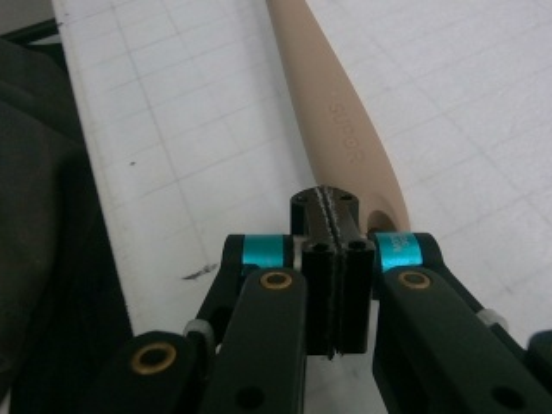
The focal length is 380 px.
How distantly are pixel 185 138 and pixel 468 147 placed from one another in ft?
0.327

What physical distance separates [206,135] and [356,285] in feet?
0.289

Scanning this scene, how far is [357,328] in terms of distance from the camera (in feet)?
0.255

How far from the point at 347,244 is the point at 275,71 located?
3.96 inches

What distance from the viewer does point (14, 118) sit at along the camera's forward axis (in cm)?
21.1

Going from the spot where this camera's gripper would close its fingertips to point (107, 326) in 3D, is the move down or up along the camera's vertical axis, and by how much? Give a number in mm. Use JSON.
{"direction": "down", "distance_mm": 50}

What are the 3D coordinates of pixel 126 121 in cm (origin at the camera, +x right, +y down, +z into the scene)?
(-5.8, -3.4, 14.8)

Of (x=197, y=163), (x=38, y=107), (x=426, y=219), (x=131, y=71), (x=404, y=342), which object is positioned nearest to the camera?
(x=404, y=342)

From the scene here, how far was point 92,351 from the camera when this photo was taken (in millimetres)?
173

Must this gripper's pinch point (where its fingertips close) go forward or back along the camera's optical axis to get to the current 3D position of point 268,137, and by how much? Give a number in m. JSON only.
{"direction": "forward", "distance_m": 0.024}

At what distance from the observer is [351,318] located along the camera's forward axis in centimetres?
7.7

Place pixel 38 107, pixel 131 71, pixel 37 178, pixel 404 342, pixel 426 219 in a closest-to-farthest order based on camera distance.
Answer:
pixel 404 342, pixel 426 219, pixel 131 71, pixel 37 178, pixel 38 107

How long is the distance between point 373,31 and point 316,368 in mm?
136

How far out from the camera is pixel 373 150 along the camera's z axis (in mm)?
105

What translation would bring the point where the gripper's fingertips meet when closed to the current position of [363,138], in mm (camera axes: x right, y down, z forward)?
(14, -26, -5)

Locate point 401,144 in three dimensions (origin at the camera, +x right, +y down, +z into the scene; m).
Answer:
(0.043, -0.022, 0.129)

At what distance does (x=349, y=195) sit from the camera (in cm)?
9.3

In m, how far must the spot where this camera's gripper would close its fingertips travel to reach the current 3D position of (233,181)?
0.033

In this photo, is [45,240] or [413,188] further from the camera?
[45,240]

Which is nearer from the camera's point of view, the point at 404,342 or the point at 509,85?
the point at 404,342

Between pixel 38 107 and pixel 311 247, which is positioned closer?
pixel 311 247

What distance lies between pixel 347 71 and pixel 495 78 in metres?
0.055

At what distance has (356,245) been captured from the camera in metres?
0.076

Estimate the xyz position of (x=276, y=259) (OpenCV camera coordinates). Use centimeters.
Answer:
(0.0, 1.1, 7.9)

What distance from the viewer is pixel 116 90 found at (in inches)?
6.20

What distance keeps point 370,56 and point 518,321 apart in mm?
110

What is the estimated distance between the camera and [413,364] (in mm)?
57
